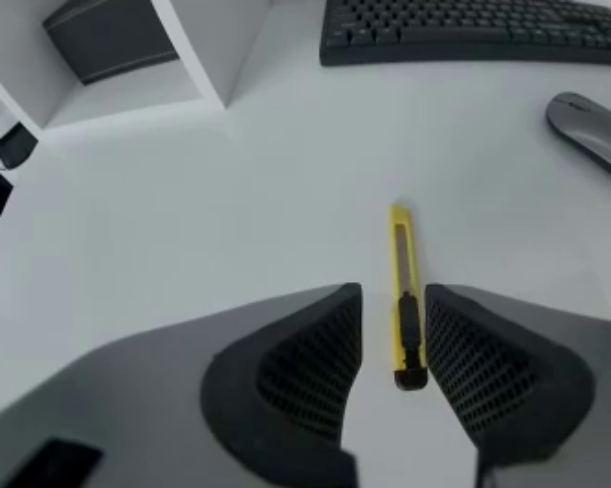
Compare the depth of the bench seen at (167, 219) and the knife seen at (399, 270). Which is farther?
The bench.
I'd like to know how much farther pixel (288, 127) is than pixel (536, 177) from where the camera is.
0.064 metres.
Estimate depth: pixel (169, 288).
0.186 metres.
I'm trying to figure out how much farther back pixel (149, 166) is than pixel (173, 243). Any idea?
0.030 metres.
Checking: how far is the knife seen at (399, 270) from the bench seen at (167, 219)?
0.161 metres.
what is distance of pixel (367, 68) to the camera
0.211 metres.
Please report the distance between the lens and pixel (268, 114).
0.216 metres.
